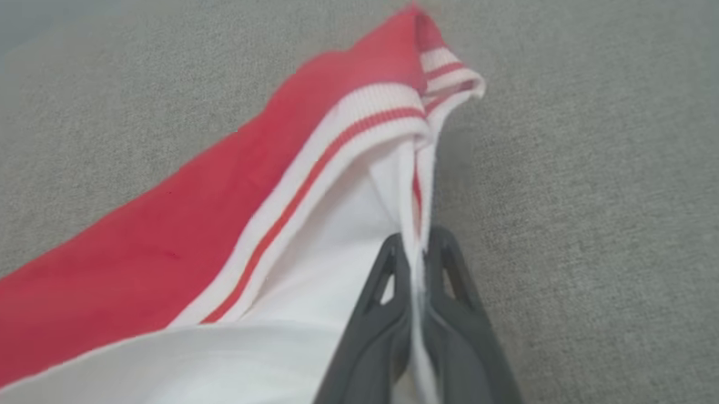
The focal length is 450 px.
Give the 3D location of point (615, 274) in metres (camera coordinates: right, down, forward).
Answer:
(0.077, 0.022, 0.130)

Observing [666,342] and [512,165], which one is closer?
[666,342]

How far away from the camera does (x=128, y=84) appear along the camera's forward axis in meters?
0.27

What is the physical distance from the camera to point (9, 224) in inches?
9.49

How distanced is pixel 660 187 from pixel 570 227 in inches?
1.26

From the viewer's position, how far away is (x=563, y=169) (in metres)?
0.15

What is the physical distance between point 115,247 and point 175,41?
14.5cm

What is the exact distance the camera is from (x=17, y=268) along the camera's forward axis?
222 millimetres

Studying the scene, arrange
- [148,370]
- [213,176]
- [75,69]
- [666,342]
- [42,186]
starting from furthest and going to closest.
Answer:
[75,69] → [42,186] → [213,176] → [148,370] → [666,342]

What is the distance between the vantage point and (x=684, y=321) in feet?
0.39

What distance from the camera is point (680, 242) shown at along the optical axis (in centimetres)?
12.7

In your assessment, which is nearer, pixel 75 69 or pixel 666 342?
pixel 666 342

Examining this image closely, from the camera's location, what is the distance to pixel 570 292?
0.434ft

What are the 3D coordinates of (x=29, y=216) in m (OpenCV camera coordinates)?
(-0.162, 0.006, 0.238)

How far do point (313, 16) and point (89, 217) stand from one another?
0.15 m

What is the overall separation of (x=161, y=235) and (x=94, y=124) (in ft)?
0.37

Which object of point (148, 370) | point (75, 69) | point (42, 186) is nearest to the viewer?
point (148, 370)

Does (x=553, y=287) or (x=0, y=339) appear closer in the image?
(x=553, y=287)

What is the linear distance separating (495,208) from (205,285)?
106 mm

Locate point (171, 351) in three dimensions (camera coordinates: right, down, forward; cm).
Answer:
(-5.5, 4.4, 14.4)

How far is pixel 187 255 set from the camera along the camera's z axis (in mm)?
180

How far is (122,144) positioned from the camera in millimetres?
242

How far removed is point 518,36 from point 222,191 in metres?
0.14
